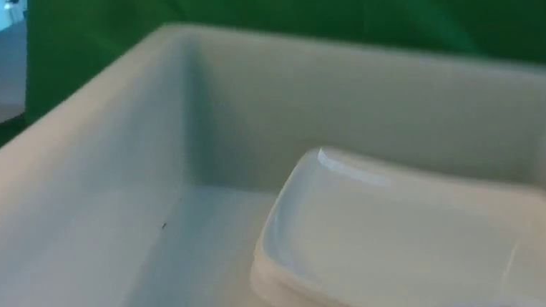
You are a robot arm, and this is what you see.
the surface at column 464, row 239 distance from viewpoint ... 19.5 inches
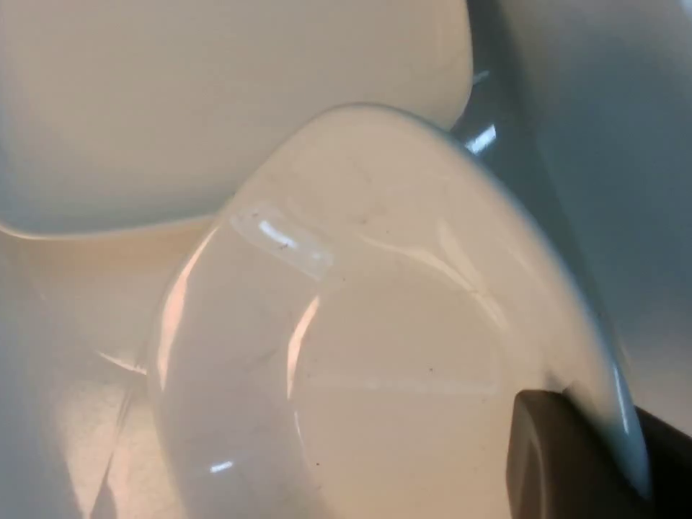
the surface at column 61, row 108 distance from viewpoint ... 11.9 inches
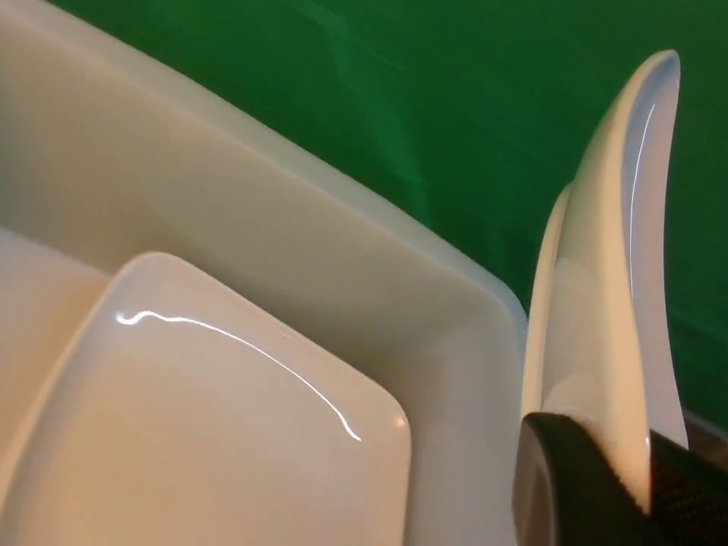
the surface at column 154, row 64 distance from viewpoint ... 13.7 inches
